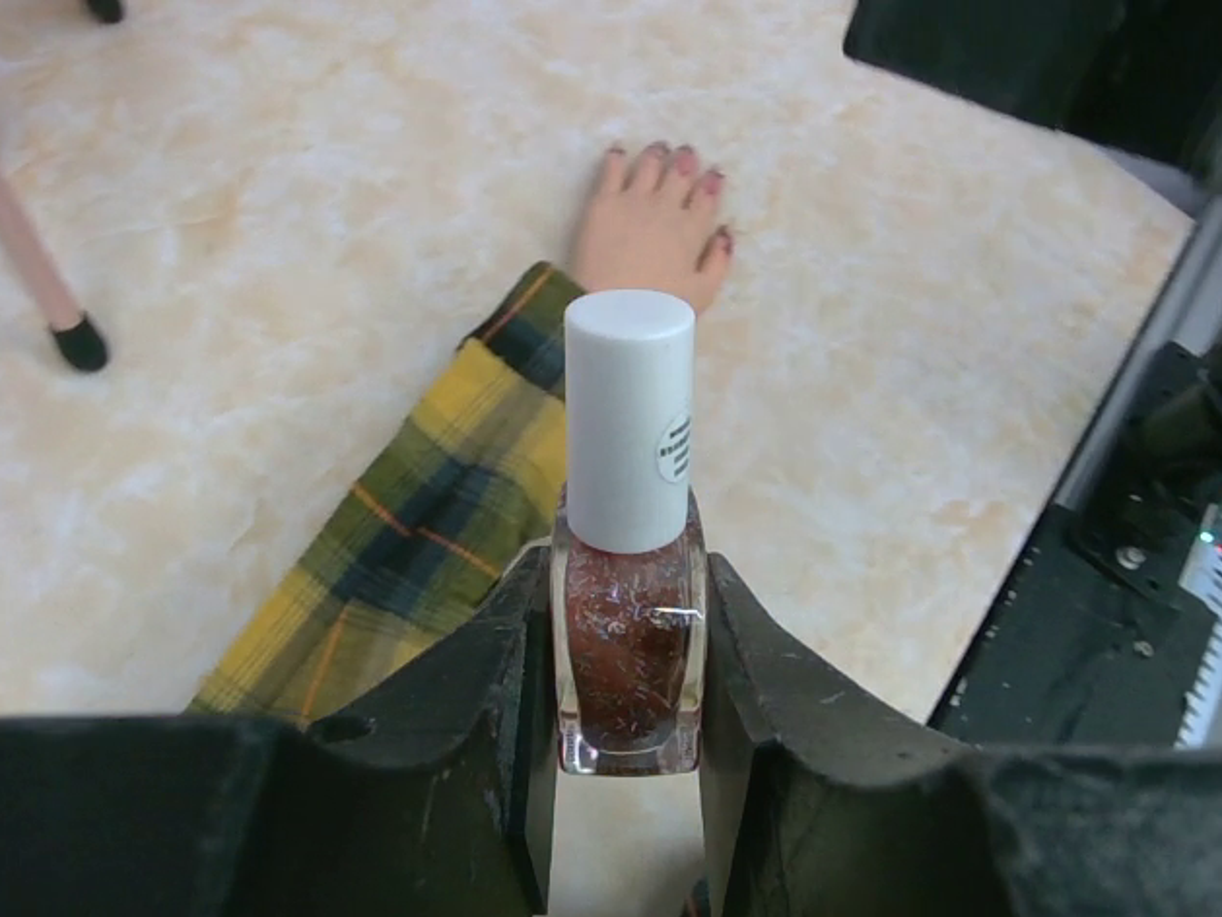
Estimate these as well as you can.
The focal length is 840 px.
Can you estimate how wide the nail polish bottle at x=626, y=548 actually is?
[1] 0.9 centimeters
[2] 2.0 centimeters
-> 2
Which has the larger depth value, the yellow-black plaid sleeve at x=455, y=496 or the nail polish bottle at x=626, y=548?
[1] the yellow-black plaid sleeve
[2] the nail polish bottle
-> 1
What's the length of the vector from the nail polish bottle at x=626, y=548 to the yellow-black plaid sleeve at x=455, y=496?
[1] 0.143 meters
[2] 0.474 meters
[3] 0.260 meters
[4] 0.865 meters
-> 3
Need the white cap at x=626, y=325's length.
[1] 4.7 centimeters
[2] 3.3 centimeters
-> 2
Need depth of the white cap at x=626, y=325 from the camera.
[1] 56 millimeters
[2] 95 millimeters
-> 2
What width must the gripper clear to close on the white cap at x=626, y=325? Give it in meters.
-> 0.015 meters
